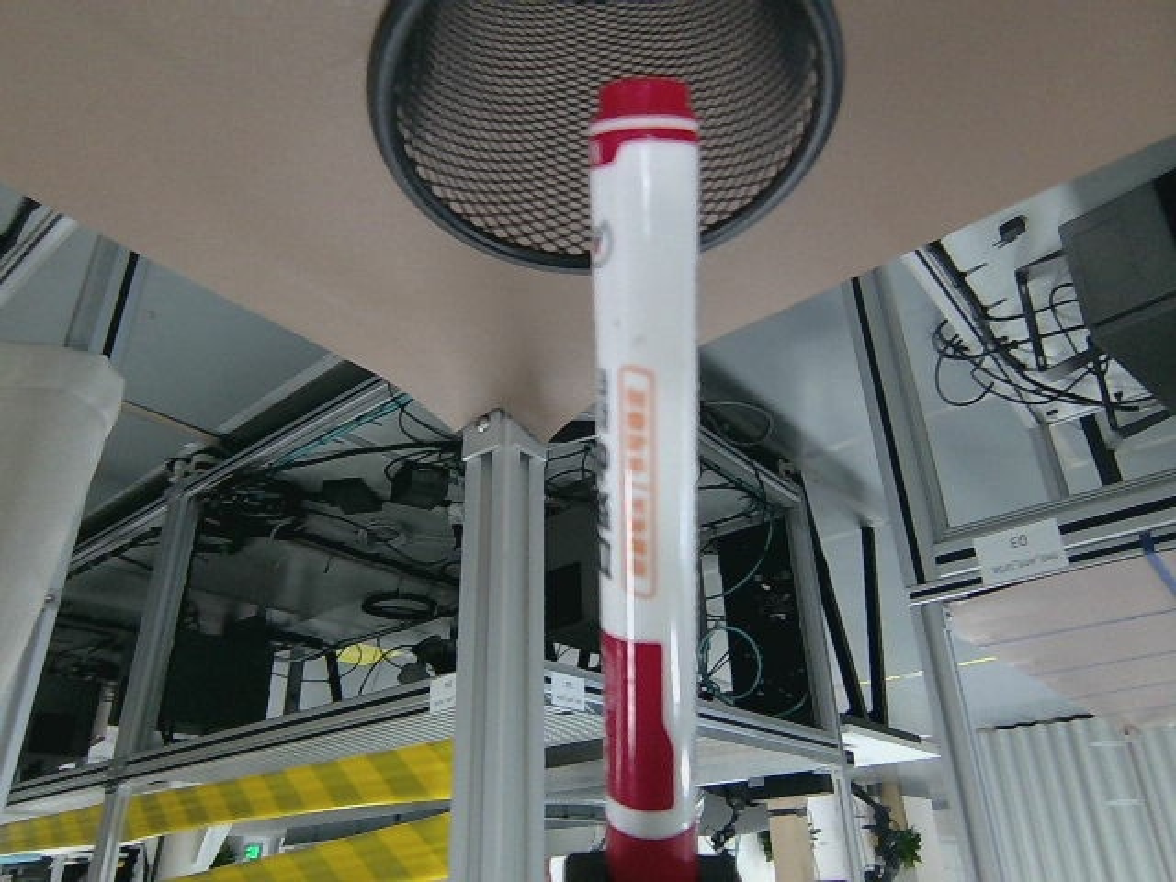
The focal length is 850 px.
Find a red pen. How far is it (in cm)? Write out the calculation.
Pixel: (644, 462)
Edges: (599, 478), (697, 478)
Size in the image = 697 - 599 = 98 px
Actual size ≈ 1.3 cm
Depth = focal length × actual size / size in the image = 850 × 1.3 / 98 = 11.3 cm
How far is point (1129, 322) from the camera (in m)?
1.284
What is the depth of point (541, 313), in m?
0.372
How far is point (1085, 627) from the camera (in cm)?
101.2
